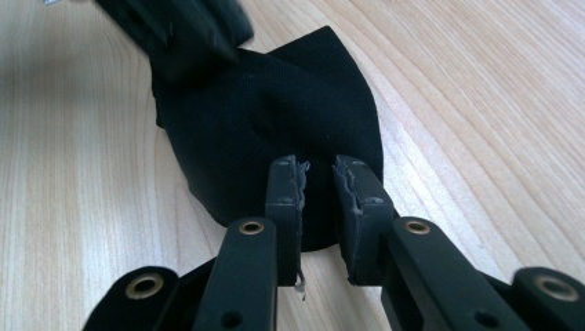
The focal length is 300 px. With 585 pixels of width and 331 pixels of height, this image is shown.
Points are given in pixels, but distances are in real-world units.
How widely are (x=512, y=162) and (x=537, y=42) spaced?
67 mm

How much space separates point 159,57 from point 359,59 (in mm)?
98

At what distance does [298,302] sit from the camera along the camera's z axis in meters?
0.11

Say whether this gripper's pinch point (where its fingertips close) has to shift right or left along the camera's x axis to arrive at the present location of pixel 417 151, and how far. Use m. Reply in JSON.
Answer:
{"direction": "right", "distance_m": 0.043}

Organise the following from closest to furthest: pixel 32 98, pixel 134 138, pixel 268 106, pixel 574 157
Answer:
pixel 268 106 < pixel 574 157 < pixel 134 138 < pixel 32 98

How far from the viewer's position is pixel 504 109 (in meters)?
0.13

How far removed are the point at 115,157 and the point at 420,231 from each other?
13.8 cm

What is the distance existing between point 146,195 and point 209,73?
7.2 centimetres

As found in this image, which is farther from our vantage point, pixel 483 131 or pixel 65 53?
pixel 65 53

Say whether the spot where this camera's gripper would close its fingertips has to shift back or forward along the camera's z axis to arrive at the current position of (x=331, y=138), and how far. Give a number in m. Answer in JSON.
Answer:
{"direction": "back", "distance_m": 0.020}

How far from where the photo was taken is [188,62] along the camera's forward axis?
0.08 metres

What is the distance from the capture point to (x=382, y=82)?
142mm

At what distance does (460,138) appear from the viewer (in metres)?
0.12

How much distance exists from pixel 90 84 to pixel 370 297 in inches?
7.01

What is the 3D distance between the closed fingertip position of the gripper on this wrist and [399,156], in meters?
0.04

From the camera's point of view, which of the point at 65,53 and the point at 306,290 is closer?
the point at 306,290

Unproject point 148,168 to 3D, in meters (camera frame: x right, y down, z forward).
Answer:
(-0.066, 0.002, 0.138)

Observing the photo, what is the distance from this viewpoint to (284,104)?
0.09 m

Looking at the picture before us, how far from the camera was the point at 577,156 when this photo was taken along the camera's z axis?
0.12m

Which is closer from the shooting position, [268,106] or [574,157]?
[268,106]

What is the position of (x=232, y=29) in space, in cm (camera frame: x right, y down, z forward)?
(-1.8, -4.2, 9.2)

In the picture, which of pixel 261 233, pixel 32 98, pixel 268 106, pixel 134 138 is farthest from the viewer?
pixel 32 98

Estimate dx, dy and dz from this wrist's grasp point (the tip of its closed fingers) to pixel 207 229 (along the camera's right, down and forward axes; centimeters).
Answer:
(-4.3, 2.0, 1.0)

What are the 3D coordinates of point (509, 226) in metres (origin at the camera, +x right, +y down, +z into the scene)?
(0.079, 0.022, 0.108)

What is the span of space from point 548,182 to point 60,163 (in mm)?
214

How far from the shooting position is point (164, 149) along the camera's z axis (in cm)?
14.1

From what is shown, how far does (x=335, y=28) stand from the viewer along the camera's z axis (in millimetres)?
160
